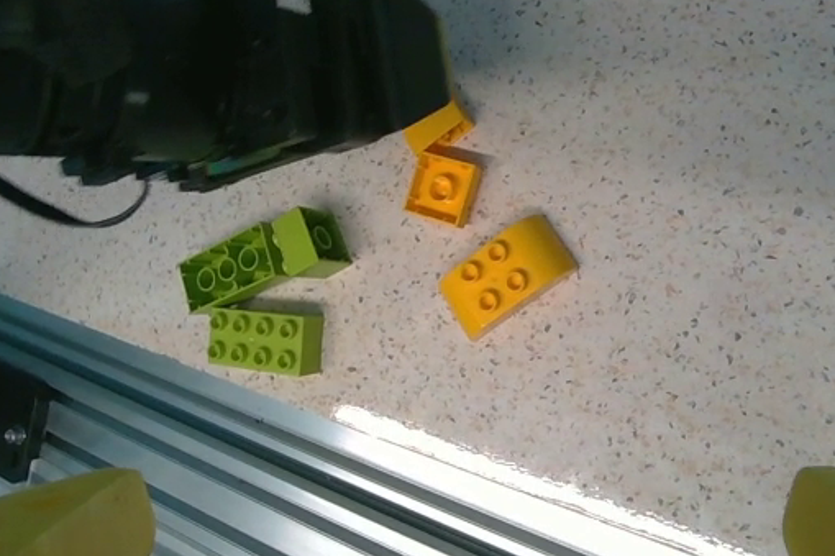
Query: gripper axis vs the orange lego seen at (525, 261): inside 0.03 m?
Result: Nope
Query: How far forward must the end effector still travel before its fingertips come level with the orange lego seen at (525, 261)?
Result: Depth-wise, along the approach, the orange lego seen at (525, 261) lies in front of the fingers by 193 mm.
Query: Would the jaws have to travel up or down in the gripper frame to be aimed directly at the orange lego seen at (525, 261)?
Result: To aim directly at the orange lego seen at (525, 261), the end effector must shift, in its own frame, down.
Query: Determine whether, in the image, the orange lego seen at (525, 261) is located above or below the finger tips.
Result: The orange lego seen at (525, 261) appears above the finger tips in the image.
